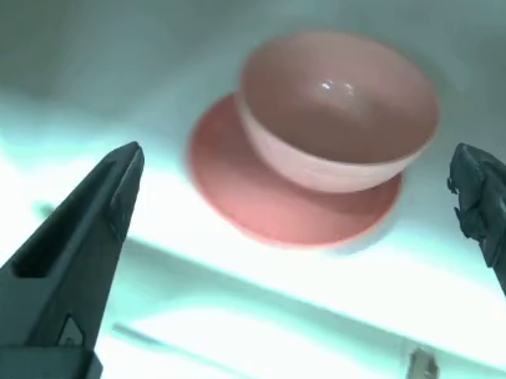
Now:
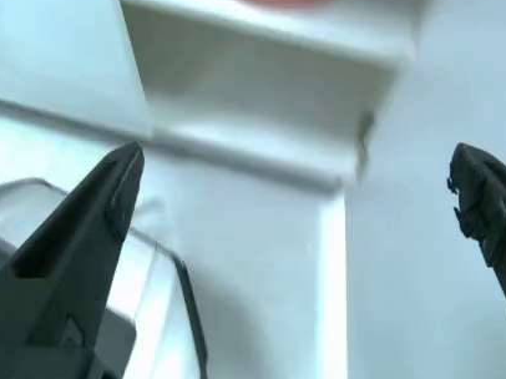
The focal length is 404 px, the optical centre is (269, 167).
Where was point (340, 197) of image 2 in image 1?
out of view
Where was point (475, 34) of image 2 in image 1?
out of view
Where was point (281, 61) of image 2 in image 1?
hidden
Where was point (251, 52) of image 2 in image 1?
hidden
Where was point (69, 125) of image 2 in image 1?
hidden
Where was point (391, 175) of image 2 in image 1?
out of view
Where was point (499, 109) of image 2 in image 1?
out of view
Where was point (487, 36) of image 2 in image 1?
out of view
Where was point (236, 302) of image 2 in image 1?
out of view
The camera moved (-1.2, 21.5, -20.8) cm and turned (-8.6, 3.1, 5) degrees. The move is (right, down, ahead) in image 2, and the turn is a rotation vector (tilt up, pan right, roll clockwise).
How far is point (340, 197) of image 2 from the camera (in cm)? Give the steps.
Same point in image 1: out of view, so can't triangulate
Depth ≈ 79.4 cm
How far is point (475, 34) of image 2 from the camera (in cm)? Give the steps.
Same point in image 1: out of view, so can't triangulate
Depth ≈ 29.9 cm
